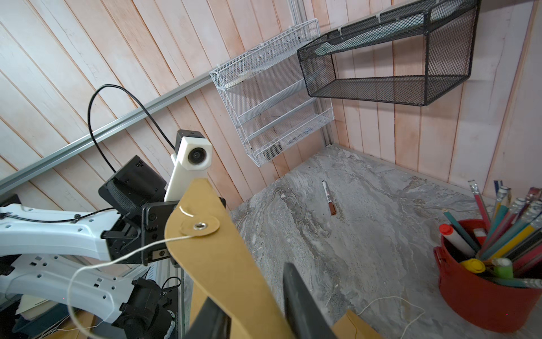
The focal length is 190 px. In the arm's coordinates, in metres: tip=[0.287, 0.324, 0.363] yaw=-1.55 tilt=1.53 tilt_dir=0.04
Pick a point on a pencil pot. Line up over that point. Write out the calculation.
Pencil pot: pixel (482, 300)
Spot straight below the gripper: below the image
Error right in the image ≈ 0.206 m
Error up in the image ≈ 0.085 m
Image right, in the arm's axes = (cos(yaw), sin(yaw)) = (cos(-1.55), sin(-1.55)) = (0.021, -1.000)
Image up, in the arm's axes = (-sin(yaw), cos(yaw)) = (1.000, 0.021)
Move = error right × image right + error up × image up = 0.206 × (0.021, -1.000) + 0.085 × (1.000, 0.021) = (0.089, -0.204) m
Goal = tip + move = (0.287, 0.324) + (0.089, -0.204) = (0.376, 0.120) m
Distance to move = √(0.089² + (-0.204)²) = 0.223 m
Lined up to begin with (within 0.02 m)? 0.223 ≥ 0.02, so no
